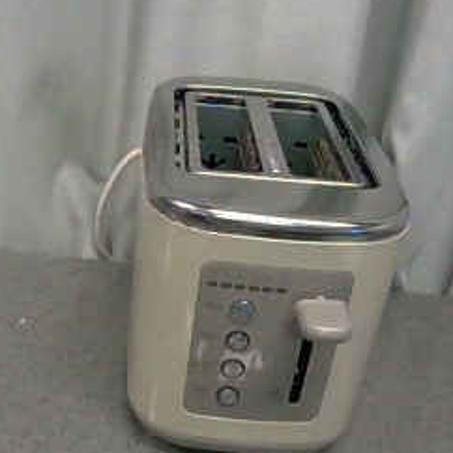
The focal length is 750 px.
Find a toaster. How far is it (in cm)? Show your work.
Pixel: (274, 212)
Edge pixels: (136, 257), (391, 278)
Size in the image = √((391 - 136)² + (278 - 257)²) = 256 px
True size ≈ 14.3 cm
Distance from the camera = focal length · true size / size in the image = 750 · 14.3 / 256 = 41.9 cm
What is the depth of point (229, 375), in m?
0.444
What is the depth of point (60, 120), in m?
0.626
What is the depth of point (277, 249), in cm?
39.8
